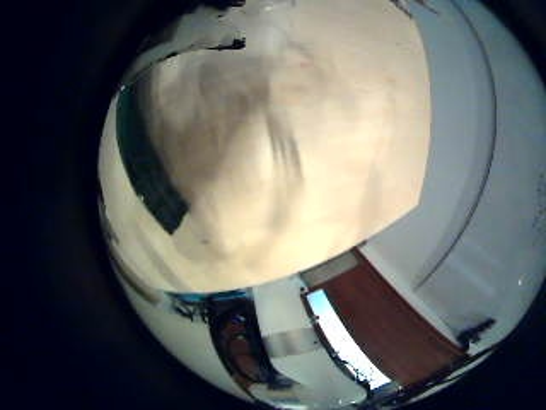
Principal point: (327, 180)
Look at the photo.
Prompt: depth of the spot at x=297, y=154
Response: 11.7cm

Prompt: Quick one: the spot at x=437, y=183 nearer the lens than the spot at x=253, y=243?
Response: No

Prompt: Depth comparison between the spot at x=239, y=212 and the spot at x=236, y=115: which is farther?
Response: The spot at x=239, y=212

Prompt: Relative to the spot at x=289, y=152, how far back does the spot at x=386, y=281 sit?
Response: 90.8cm

